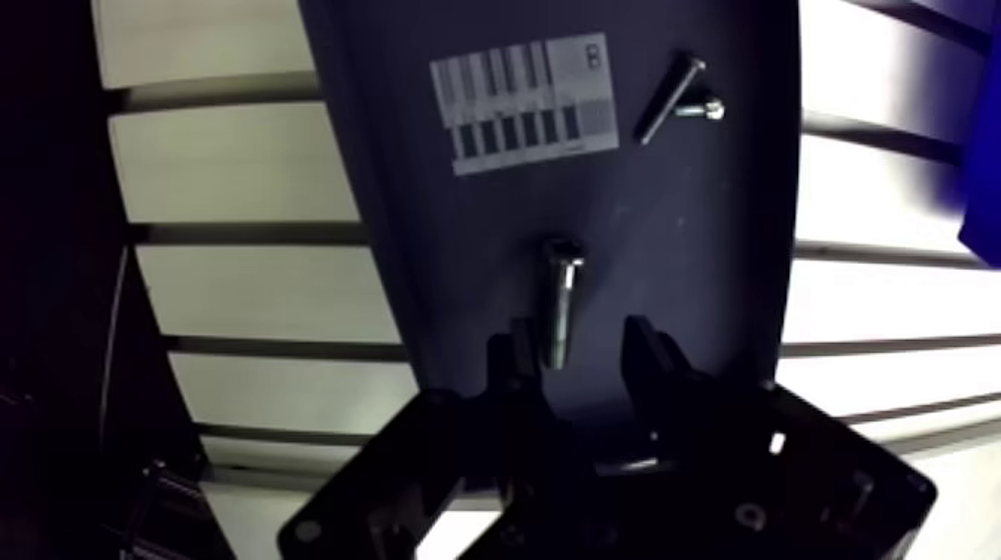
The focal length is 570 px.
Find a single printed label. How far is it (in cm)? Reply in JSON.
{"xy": [522, 100], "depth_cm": 15.8}
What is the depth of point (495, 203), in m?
0.17
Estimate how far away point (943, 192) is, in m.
0.18
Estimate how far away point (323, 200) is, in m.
0.18
